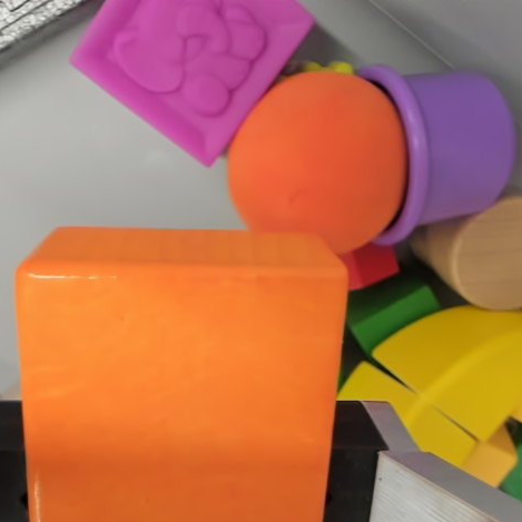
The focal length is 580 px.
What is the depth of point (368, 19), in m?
0.21
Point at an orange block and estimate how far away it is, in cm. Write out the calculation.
Pixel: (181, 350)
Opposite edges: (21, 381), (335, 381)
Apparent size = 335 - 21 = 314 px
Physical size ≈ 4.4 cm
Depth = focal length * physical size / apparent size = 580 * 4.4 / 314 = 8.1 cm
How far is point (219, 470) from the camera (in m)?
0.09
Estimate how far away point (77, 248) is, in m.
0.08
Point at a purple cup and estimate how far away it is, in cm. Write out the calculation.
Pixel: (458, 122)
Opposite edges: (434, 73), (447, 218)
Apparent size = sqrt((447 - 434)^2 + (218 - 73)^2) = 146 px
Physical size ≈ 4.4 cm
Depth = focal length * physical size / apparent size = 580 * 4.4 / 146 = 17.5 cm
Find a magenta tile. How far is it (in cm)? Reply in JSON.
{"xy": [190, 63], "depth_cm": 17.7}
